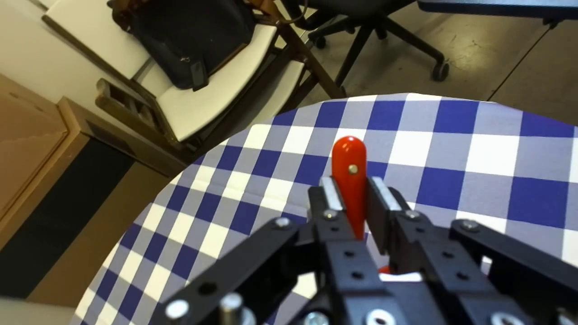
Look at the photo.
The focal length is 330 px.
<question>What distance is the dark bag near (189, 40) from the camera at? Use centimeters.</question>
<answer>102.1</answer>
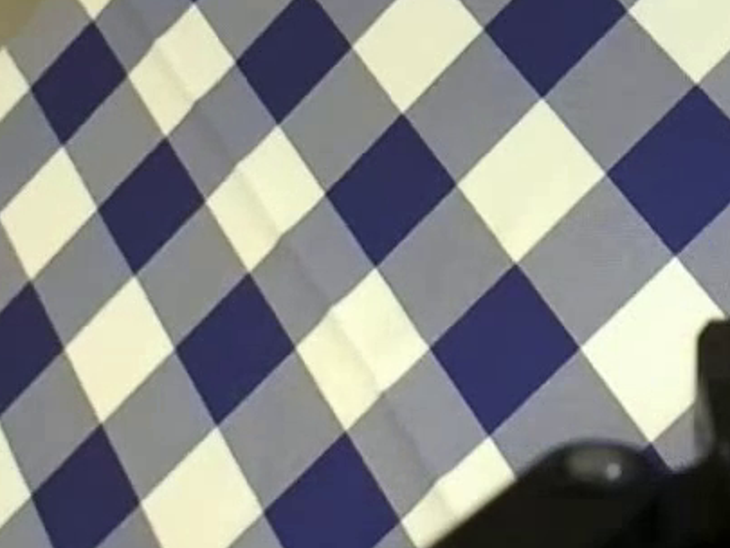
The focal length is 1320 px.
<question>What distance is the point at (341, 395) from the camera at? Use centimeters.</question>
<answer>48.7</answer>
